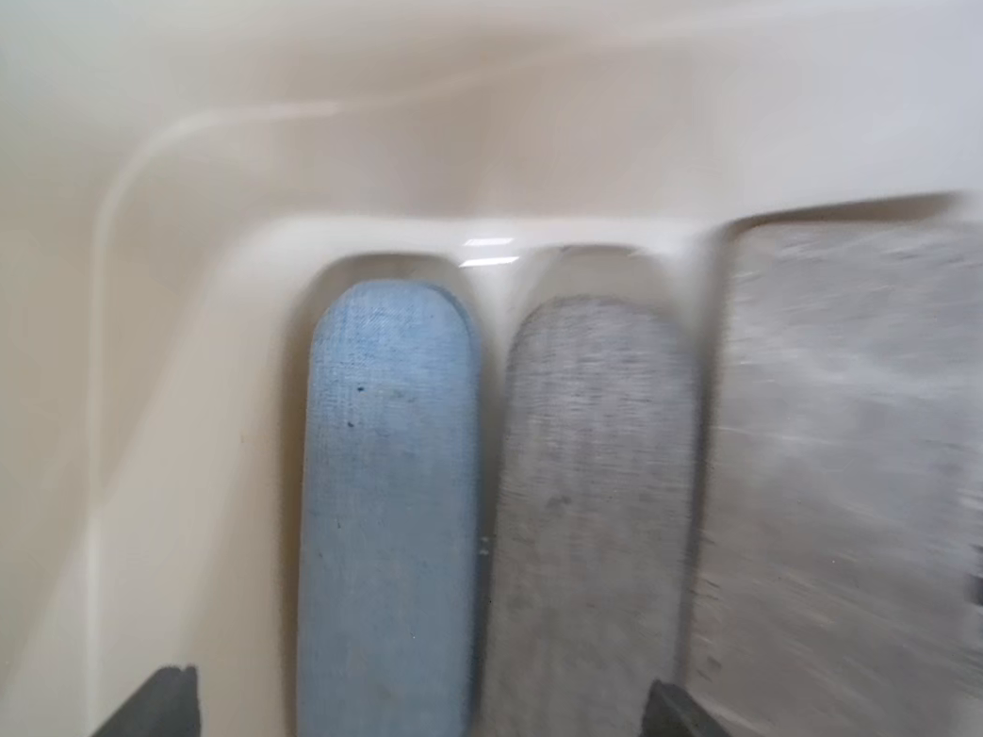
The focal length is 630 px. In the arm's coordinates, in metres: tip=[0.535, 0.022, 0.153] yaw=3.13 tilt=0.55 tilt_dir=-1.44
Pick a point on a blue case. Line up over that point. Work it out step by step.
Blue case: at (387, 547)
Where the gripper would land: (455, 522)
Error right in the image ~ -0.021 m
Error up in the image ~ -0.007 m
Image right, in the arm's axes = (cos(yaw), sin(yaw)) = (cos(3.13), sin(3.13)) = (-1.000, 0.012)
Image up, in the arm's axes = (-sin(yaw), cos(yaw)) = (-0.012, -1.000)
Move = error right * image right + error up * image up = -0.021 * (-1.000, 0.012) + (-0.007) * (-0.012, -1.000) = (0.021, 0.007) m
Target = tip + move = (0.535, 0.022) + (0.021, 0.007) = (0.556, 0.029) m
Distance to move = sqrt(0.021**2 + 0.007**2) = 0.022 m
Lined up before moving (within 0.02 m)? 0.022 >= 0.02, so no
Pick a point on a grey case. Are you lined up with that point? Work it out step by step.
Grey case: at (588, 558)
Where the gripper would land: (455, 522)
Error right in the image ~ 0.041 m
Error up in the image ~ -0.009 m
Image right, in the arm's axes = (cos(yaw), sin(yaw)) = (cos(3.13), sin(3.13)) = (-1.000, 0.012)
Image up, in the arm's axes = (-sin(yaw), cos(yaw)) = (-0.012, -1.000)
Move = error right * image right + error up * image up = 0.041 * (-1.000, 0.012) + (-0.009) * (-0.012, -1.000) = (-0.041, 0.009) m
Target = tip + move = (0.535, 0.022) + (-0.041, 0.009) = (0.494, 0.031) m
Distance to move = sqrt((-0.041)**2 + 0.009**2) = 0.042 m
Lined up (within 0.02 m)? 0.042 >= 0.02, so no
